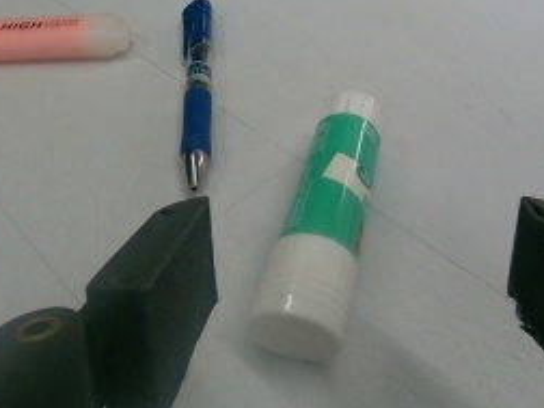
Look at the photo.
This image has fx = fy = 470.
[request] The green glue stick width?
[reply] 2.2 centimeters
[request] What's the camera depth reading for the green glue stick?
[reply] 11.6 centimeters
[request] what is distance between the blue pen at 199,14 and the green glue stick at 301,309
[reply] 18.7 centimeters
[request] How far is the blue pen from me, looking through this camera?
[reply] 24.3 centimeters
